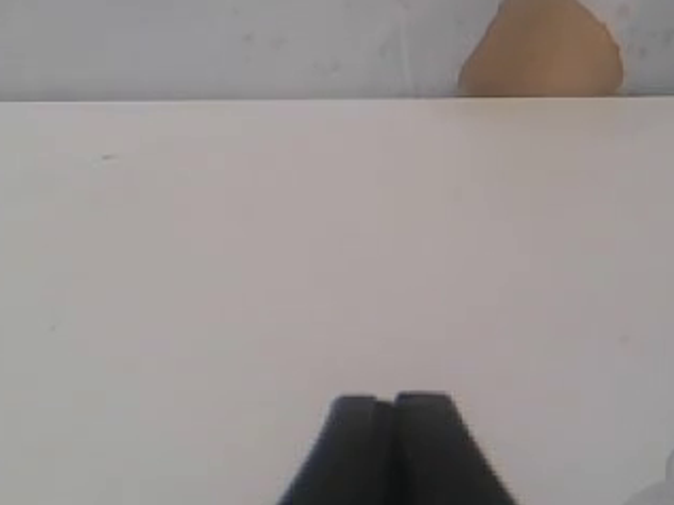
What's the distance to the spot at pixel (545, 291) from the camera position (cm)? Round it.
50
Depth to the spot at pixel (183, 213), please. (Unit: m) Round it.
0.59
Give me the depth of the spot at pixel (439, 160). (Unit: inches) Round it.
25
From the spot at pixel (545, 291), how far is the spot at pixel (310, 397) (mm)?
131
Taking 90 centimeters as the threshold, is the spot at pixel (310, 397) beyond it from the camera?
No
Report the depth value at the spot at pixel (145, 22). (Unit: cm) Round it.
70
